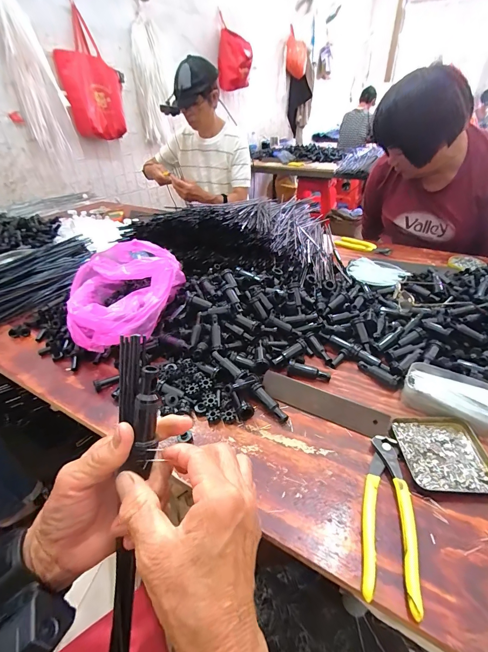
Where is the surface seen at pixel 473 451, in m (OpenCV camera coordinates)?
(0.278, 0.152, 0.376)

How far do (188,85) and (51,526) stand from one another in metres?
1.491

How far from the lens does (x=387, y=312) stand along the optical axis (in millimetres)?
579

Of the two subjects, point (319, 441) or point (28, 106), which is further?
point (28, 106)

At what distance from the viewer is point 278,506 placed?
336 millimetres

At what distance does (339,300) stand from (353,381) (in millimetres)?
176

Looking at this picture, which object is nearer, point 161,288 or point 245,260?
point 161,288

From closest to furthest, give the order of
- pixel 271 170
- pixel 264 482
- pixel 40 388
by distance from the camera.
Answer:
pixel 264 482 → pixel 40 388 → pixel 271 170

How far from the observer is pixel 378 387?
0.471 meters

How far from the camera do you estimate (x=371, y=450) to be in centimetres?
38.3

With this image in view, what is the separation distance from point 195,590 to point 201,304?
426 mm

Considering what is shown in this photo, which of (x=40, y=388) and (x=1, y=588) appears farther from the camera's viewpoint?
(x=40, y=388)

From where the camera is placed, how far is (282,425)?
1.373 ft

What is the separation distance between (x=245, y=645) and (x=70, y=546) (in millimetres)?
147

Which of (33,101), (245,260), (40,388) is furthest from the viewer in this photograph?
(33,101)

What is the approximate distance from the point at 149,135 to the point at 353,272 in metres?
1.640

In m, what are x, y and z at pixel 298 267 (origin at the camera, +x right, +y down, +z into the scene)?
(0.120, -0.127, 0.682)

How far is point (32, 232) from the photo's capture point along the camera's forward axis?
0.973 meters

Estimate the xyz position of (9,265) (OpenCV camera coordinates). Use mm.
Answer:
(-549, -141, 728)

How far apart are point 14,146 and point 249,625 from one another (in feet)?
5.633

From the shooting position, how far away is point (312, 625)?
777 mm

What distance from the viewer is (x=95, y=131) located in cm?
146.6

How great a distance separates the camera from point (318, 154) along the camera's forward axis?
2253mm
